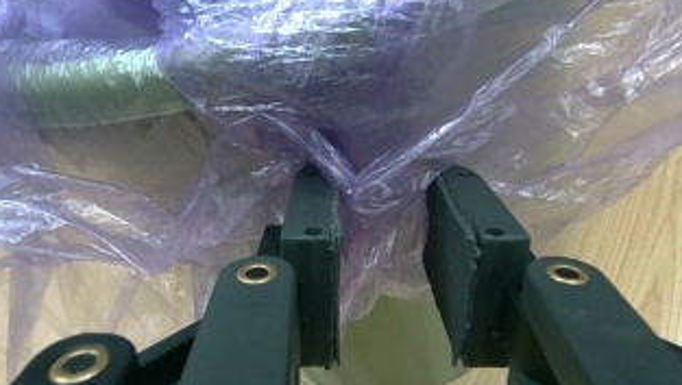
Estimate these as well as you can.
[INFO] foreground pick, the bin wall at (386, 368) vs the point at (541, 312): the point at (541, 312)
[INFO] foreground pick, the point at (617, 205) vs the bag at (354, 153): the bag at (354, 153)
[INFO] foreground pick, the point at (266, 368) vs the point at (221, 118): the point at (266, 368)
[INFO] foreground pick, the point at (364, 92) vs the point at (545, 355): the point at (545, 355)
[INFO] the point at (323, 75) z distance from camera: 9.2 cm
[INFO] real distance the point at (221, 118) to the bag at (354, 153): 2.9 cm
[INFO] the point at (617, 205)–the point at (266, 368) distance: 27.8 cm
